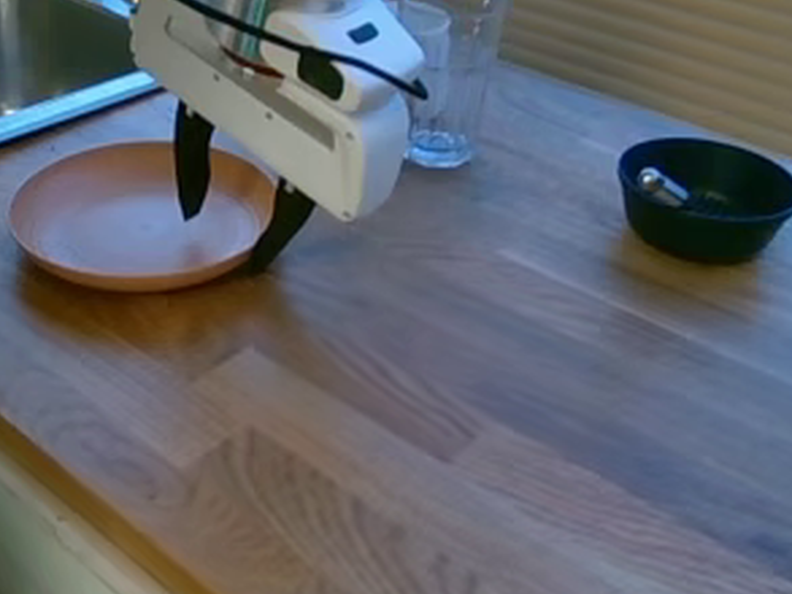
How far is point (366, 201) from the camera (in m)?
0.604
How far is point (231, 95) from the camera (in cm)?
64.5
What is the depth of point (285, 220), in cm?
66.6
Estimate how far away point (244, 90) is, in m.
0.635
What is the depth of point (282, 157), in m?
0.635
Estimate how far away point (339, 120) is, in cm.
57.9
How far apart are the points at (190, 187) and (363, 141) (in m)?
0.181
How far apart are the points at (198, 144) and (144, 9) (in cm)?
9.3
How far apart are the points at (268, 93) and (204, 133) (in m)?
0.084
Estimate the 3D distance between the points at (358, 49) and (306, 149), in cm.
7.4
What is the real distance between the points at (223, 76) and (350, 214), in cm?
11.6
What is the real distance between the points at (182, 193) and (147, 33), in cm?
11.4
